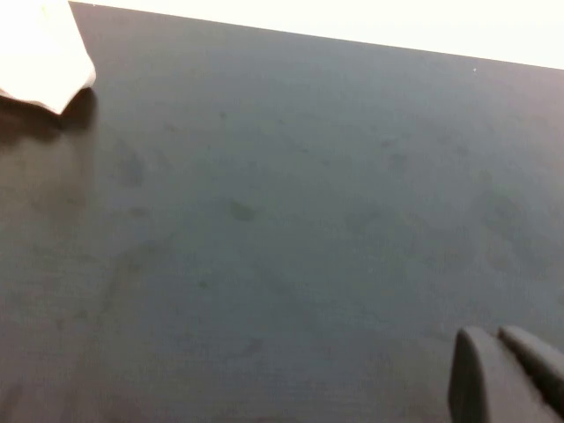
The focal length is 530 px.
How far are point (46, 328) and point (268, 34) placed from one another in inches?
15.52

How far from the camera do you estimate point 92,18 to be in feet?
1.67

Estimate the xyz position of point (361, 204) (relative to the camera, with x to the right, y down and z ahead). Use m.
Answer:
(0.056, -0.013, 0.370)

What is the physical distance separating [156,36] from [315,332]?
1.148ft

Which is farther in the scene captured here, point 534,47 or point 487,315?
point 534,47

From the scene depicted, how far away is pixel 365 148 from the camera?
422mm

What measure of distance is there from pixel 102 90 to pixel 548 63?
1.617ft

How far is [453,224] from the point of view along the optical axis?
368mm

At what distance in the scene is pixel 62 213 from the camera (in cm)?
31.9

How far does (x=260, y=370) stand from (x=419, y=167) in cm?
22.3

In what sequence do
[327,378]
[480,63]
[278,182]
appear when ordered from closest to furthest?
[327,378], [278,182], [480,63]

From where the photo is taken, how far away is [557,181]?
428 mm

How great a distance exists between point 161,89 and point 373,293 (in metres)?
0.25

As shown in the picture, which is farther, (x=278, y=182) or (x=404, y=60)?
(x=404, y=60)

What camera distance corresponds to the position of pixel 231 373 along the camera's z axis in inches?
10.16

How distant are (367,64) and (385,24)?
0.247 ft

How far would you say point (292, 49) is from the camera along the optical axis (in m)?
0.54

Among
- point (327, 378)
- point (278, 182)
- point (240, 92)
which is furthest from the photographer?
point (240, 92)

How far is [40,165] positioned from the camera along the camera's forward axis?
0.35 metres

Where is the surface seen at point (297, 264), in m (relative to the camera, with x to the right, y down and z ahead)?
(0.010, 0.025, 0.318)

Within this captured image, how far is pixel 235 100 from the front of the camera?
1.479 feet

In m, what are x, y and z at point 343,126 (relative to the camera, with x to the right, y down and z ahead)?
(0.052, -0.080, 0.440)

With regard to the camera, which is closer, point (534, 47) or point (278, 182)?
point (278, 182)
